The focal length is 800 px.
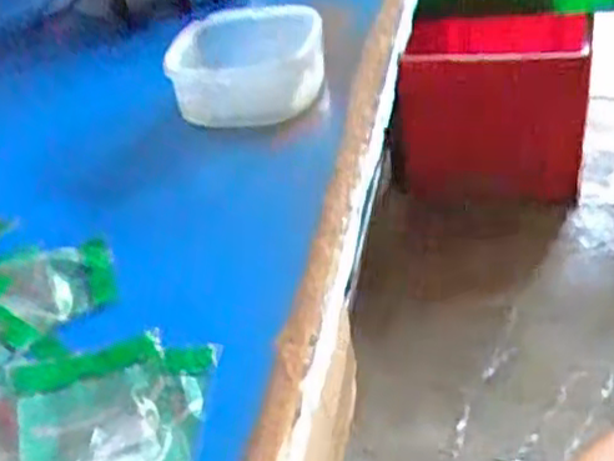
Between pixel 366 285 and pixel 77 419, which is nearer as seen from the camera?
pixel 77 419

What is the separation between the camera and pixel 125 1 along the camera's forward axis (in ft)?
4.068

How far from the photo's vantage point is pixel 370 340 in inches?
55.50

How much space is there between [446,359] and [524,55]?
2.361 ft

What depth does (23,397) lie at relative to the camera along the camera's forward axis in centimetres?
54.9

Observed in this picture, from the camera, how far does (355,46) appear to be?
117.4cm

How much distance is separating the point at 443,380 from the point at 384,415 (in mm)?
124

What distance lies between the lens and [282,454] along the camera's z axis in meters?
0.516

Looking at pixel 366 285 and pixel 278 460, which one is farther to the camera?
pixel 366 285

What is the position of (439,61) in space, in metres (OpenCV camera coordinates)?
(0.303, -0.384, 1.817)

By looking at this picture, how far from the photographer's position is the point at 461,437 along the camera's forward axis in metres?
1.340

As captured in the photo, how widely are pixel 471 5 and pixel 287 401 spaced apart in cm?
189.5

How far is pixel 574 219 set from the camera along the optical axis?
177.2 centimetres

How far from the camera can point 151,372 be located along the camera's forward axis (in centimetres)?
56.3

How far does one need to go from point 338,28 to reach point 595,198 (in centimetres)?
100.4

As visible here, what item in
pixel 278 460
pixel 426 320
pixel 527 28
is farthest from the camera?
pixel 527 28

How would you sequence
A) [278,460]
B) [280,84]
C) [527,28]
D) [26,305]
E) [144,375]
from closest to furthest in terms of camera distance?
[278,460]
[144,375]
[26,305]
[280,84]
[527,28]

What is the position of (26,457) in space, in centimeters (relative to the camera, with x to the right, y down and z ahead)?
(-18.0, 14.6, 51.0)

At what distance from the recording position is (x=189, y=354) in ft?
1.859

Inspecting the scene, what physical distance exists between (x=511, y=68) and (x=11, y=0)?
1.184 meters

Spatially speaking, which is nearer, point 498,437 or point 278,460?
point 278,460

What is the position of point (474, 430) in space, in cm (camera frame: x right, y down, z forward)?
(30.2, 35.9, 144.0)

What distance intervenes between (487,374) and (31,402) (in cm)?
104.9
